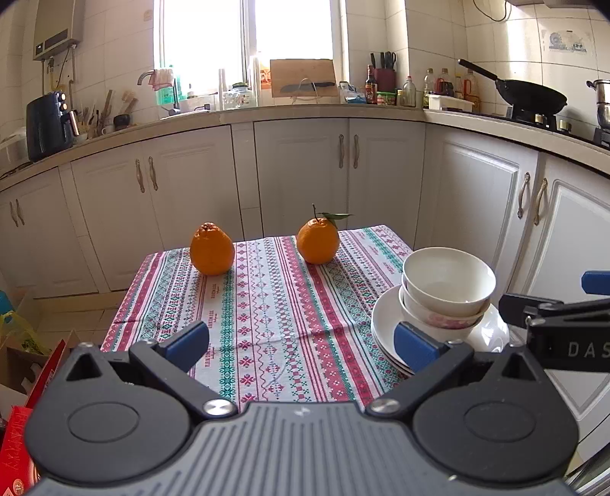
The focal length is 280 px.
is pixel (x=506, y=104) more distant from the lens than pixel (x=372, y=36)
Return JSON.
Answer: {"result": false}
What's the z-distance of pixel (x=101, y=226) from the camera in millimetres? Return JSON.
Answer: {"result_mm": 1053}
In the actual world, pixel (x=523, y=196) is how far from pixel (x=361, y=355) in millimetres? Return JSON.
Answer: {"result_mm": 739}
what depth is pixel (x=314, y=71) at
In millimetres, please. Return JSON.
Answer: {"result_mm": 1310}
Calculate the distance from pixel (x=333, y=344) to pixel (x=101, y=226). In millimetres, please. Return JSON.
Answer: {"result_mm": 1207}
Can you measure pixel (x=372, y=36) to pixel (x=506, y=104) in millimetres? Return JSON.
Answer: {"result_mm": 861}
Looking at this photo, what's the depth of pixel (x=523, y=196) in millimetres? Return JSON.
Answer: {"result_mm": 653}
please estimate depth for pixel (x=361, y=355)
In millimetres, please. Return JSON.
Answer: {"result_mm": 334}
